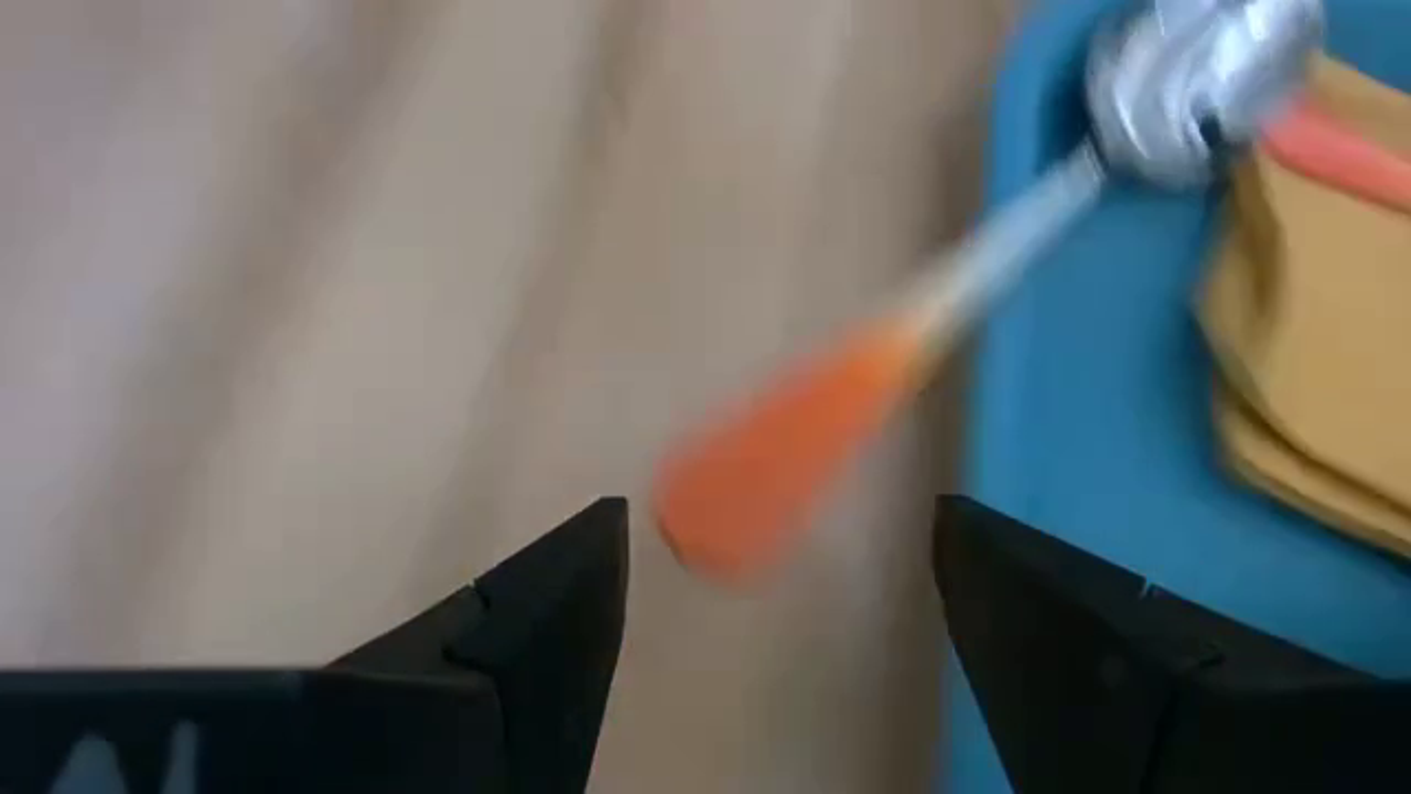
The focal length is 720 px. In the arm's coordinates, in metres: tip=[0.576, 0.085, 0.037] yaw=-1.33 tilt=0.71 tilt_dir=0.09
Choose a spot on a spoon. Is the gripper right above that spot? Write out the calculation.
Spoon: pixel (1198, 62)
Where the gripper would land: (743, 551)
Gap right in the image ~ 0.099 m
Gap up in the image ~ 0.106 m
Image right, in the arm's axes = (cos(yaw), sin(yaw)) = (cos(-1.33), sin(-1.33)) = (0.238, -0.971)
Image up, in the arm's axes = (-sin(yaw), cos(yaw)) = (0.971, 0.238)
Move = gap right * image right + gap up * image up = 0.099 * (0.238, -0.971) + 0.106 * (0.971, 0.238) = (0.126, -0.071) m
New position = tip + move = (0.576, 0.085) + (0.126, -0.071) = (0.702, 0.014) m
Length of the move = sqrt(0.126**2 + (-0.071)**2) = 0.145 m
Lined up (within 0.02 m)? 0.145 >= 0.02, so no
